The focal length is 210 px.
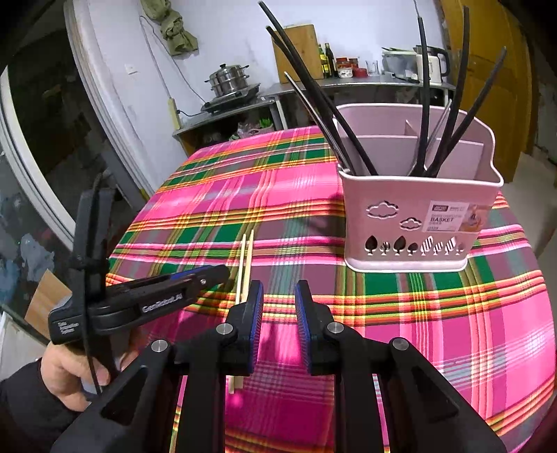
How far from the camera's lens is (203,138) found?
1373 mm

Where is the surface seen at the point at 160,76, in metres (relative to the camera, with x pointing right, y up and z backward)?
(-0.805, 1.084, -1.009)

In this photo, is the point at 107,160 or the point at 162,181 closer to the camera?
the point at 162,181

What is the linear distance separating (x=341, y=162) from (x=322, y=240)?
117mm

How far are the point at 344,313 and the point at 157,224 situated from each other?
1.243ft

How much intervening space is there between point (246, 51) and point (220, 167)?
1.377 metres

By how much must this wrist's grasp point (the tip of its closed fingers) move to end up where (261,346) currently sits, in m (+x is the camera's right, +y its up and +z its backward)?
(-0.016, -0.069, -0.054)

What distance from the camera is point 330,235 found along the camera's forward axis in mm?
252

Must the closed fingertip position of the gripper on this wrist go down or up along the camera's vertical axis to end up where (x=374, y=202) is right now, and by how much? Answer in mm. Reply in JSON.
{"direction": "up", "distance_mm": 60}

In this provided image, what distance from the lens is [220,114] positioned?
112.6cm

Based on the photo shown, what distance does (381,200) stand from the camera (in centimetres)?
14.5

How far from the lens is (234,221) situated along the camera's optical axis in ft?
1.068

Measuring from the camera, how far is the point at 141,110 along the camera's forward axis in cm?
96.1

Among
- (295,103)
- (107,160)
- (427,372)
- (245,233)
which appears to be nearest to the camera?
(427,372)

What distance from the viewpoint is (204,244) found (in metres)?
0.304

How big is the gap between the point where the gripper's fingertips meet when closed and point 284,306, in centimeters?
8.5

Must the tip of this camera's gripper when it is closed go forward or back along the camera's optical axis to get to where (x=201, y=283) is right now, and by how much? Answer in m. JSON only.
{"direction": "forward", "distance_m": 0.055}

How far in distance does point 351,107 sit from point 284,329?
0.227 meters

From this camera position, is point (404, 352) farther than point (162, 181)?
No

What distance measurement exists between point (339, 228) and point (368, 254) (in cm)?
6.8

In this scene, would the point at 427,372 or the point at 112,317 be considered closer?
the point at 427,372

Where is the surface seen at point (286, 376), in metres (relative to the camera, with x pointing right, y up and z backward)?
(0.008, -0.123, -0.157)

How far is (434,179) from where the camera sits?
4.59 inches

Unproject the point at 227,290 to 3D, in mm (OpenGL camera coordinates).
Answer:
(-58, -65, -238)

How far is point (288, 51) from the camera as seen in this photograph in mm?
115

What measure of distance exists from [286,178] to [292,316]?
0.243 metres

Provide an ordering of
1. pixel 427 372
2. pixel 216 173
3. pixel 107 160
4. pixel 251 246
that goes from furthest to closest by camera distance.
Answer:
pixel 107 160
pixel 216 173
pixel 251 246
pixel 427 372
